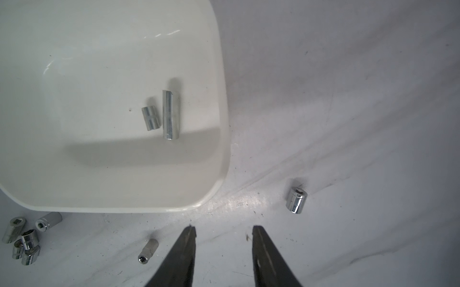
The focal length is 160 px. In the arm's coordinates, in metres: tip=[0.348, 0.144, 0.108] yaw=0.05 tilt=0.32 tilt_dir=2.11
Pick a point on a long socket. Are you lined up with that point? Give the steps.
Long socket: pixel (170, 113)
Where the gripper would land: (237, 175)
Gap right in the image ≈ -0.072 m
Gap up in the image ≈ 0.064 m
Image right, in the arm's axes = (cos(yaw), sin(yaw)) = (cos(0.05), sin(0.05)) = (0.999, 0.050)
Image up, in the arm's axes = (-sin(yaw), cos(yaw)) = (-0.050, 0.999)
Move = gap right * image right + gap up * image up = -0.072 * (0.999, 0.050) + 0.064 * (-0.050, 0.999) = (-0.075, 0.060) m
Target = tip + move = (0.348, 0.144) + (-0.075, 0.060) = (0.273, 0.204) m
Length of the move = sqrt((-0.075)^2 + 0.060^2) = 0.096 m
Lined up (within 0.02 m)? 0.096 >= 0.02, so no
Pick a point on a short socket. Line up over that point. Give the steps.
Short socket: pixel (151, 118)
Where the gripper would land: (237, 175)
Gap right in the image ≈ -0.100 m
Gap up in the image ≈ 0.059 m
Image right, in the arm's axes = (cos(yaw), sin(yaw)) = (cos(0.05), sin(0.05)) = (0.999, 0.050)
Image up, in the arm's axes = (-sin(yaw), cos(yaw)) = (-0.050, 0.999)
Move = gap right * image right + gap up * image up = -0.100 * (0.999, 0.050) + 0.059 * (-0.050, 0.999) = (-0.103, 0.054) m
Target = tip + move = (0.348, 0.144) + (-0.103, 0.054) = (0.245, 0.198) m
Length of the move = sqrt((-0.103)^2 + 0.054^2) = 0.116 m
Already lined up (within 0.02 m)? 0.116 >= 0.02, so no
